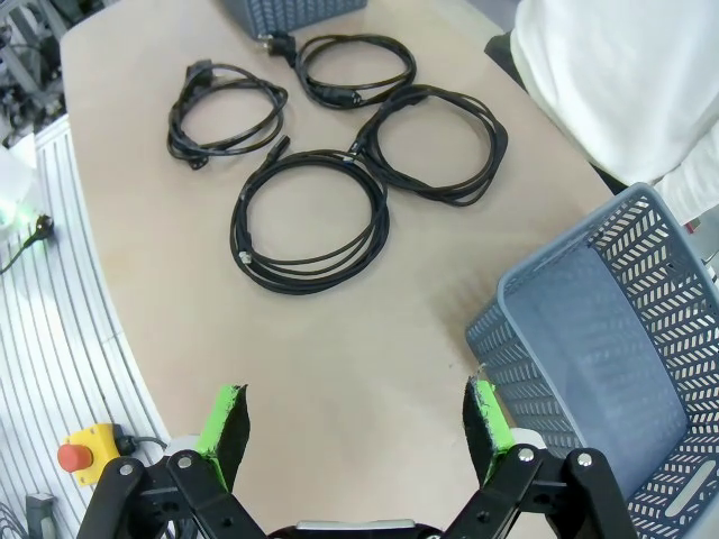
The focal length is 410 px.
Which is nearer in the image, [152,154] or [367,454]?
[367,454]

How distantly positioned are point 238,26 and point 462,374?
0.592m

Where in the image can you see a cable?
[305, 284]

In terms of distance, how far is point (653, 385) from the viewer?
377 millimetres

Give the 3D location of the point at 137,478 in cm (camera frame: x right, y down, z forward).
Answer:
(-5.5, 5.0, 8.2)

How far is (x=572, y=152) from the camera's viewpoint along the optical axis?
475 millimetres

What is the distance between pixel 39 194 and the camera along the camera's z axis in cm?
58.9

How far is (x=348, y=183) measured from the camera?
17.55 inches

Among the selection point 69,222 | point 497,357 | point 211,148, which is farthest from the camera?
point 69,222

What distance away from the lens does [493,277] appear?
417 mm

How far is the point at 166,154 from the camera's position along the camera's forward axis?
45.5cm

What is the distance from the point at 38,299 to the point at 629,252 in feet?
2.810

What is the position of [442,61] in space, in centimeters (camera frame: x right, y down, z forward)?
(11.8, -31.2, 51.7)

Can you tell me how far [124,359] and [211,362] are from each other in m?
0.237

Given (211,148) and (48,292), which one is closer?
(211,148)

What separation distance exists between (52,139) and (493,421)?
0.922m

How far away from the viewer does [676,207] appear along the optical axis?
1.331ft

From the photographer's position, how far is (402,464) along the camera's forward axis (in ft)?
1.168
